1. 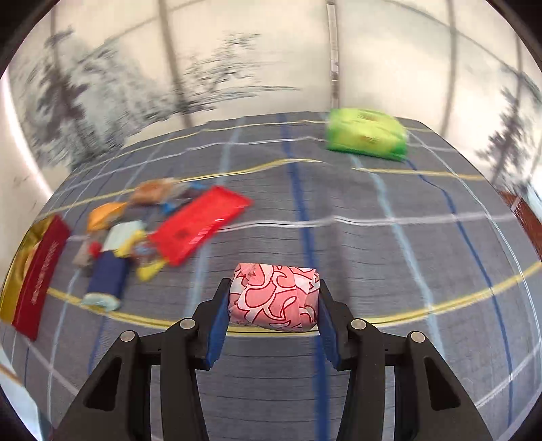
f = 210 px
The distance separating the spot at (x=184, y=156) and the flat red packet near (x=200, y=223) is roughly 23 centimeters.
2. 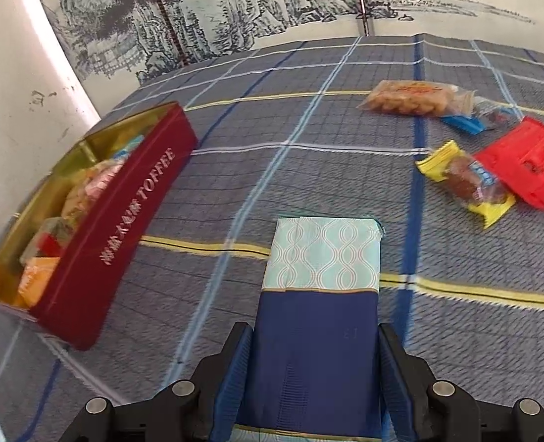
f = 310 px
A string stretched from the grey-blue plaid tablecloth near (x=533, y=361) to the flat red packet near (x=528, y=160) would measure 13 centimeters.
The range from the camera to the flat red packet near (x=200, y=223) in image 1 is 22 centimeters.
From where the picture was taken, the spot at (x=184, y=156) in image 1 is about 38 centimeters away.
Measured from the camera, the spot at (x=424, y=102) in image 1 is 49 centimeters away.
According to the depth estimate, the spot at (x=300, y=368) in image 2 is 10 centimeters from the camera.
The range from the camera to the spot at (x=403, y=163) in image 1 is 29 centimeters.
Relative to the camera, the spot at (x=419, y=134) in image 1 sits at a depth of 39 centimeters.
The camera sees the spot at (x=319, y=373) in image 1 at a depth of 12 centimeters.
